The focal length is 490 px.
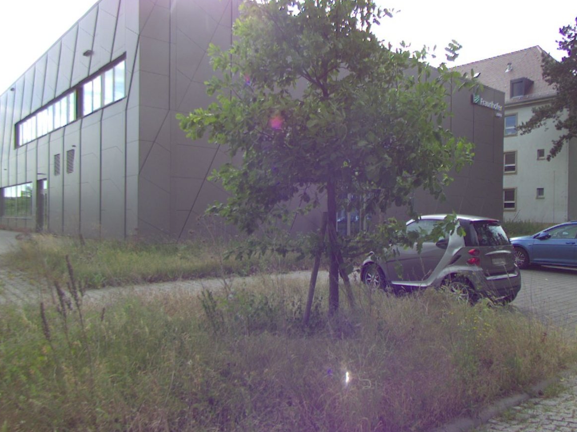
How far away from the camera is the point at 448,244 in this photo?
27.1 feet

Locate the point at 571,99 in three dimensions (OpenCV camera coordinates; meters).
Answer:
(22.08, -8.77, 38.50)

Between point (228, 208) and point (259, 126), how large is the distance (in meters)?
1.76

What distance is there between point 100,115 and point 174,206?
5535 millimetres

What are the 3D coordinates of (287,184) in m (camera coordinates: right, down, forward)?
(-0.02, -0.40, 6.55)

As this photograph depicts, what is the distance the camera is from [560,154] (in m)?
43.5

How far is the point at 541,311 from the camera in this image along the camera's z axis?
26.8 feet

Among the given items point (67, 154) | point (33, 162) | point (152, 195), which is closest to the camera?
point (152, 195)

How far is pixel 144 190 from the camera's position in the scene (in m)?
17.7

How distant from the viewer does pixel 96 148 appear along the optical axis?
20718mm

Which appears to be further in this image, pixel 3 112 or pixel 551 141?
pixel 551 141

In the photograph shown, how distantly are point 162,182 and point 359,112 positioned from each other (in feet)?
45.4

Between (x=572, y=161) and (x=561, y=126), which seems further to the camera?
(x=572, y=161)

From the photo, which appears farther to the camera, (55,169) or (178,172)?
(55,169)

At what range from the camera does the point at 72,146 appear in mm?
23371

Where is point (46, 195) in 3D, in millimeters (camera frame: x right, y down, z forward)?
(-13171, -1099, 26599)

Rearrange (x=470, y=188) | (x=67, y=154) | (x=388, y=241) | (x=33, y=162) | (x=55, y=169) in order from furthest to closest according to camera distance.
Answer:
(x=470, y=188) > (x=33, y=162) > (x=55, y=169) > (x=67, y=154) > (x=388, y=241)

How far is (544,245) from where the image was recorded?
13.9 metres

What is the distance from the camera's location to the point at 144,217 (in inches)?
696

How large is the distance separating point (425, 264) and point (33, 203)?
90.6 ft

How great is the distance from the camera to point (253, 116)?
515 cm

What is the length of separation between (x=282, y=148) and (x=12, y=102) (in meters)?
34.8

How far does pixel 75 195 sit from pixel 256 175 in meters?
18.8
